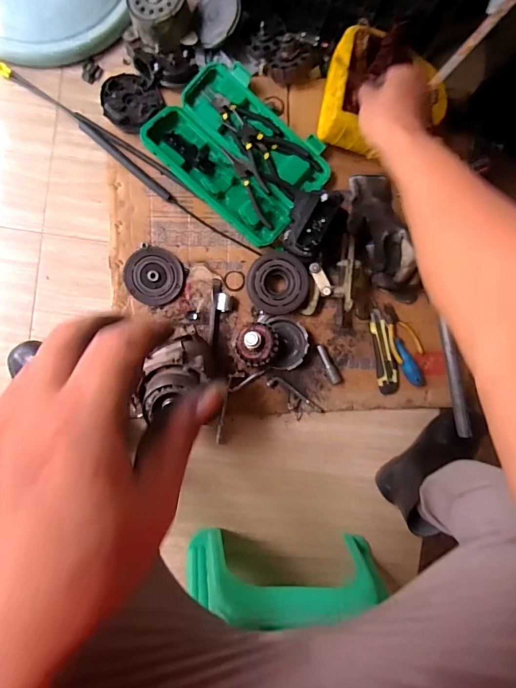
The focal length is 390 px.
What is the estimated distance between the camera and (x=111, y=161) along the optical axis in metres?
0.720

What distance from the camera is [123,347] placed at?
157 millimetres

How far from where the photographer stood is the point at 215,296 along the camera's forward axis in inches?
28.93

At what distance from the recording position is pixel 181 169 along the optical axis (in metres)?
0.695

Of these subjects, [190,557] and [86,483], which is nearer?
[86,483]

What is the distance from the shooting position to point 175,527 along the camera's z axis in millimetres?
734

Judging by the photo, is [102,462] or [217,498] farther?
[217,498]

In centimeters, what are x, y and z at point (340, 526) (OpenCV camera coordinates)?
(16.4, 36.3, 77.9)

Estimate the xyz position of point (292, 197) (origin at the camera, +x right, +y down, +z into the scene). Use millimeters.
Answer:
(64, -273, 730)

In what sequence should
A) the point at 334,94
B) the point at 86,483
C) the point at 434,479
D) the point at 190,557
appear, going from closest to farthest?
the point at 86,483, the point at 434,479, the point at 334,94, the point at 190,557

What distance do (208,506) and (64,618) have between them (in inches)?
25.51

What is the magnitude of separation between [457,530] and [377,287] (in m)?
0.425

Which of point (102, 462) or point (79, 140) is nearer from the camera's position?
point (102, 462)

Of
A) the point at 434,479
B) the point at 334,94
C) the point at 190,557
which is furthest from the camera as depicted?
the point at 190,557

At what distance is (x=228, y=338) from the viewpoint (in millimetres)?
744

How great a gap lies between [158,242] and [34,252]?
9.13 inches

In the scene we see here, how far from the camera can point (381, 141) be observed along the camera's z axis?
410 mm

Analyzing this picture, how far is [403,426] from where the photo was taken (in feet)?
2.583

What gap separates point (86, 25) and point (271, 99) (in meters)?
0.361

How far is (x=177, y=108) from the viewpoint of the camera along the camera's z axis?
707 mm

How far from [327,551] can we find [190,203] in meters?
0.722

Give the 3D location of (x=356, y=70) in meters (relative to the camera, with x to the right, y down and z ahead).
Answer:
(0.169, -0.469, 0.673)

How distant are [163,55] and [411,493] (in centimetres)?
90.1
